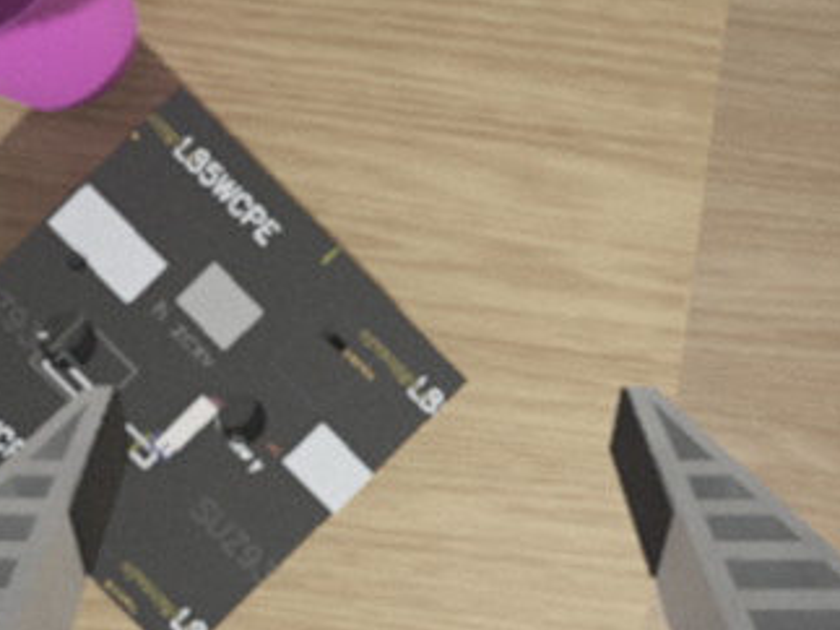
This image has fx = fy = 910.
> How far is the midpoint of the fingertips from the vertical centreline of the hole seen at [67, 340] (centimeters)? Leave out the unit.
9.5
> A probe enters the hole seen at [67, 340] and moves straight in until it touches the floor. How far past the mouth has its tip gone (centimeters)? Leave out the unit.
0.8
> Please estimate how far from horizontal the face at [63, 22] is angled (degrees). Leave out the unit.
89
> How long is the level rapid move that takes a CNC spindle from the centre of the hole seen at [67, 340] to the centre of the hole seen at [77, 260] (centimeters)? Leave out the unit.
2.6
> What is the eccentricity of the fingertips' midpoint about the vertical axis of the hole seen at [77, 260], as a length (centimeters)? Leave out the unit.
9.8
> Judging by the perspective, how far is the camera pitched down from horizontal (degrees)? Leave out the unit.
85
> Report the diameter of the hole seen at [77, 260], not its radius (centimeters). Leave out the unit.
0.7
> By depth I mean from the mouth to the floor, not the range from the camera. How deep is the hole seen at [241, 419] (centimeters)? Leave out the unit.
0.7
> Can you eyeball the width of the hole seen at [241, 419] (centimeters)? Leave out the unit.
1.7
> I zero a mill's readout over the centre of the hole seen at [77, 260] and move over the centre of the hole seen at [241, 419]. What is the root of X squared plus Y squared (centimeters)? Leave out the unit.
7.4
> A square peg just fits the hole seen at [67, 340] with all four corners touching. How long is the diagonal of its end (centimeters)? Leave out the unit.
1.9
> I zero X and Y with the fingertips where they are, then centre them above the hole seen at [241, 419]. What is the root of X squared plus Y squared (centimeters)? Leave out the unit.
4.1
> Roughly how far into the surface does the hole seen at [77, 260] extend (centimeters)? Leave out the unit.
0.3
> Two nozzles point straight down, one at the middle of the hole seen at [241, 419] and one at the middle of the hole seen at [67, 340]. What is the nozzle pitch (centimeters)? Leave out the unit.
6.2
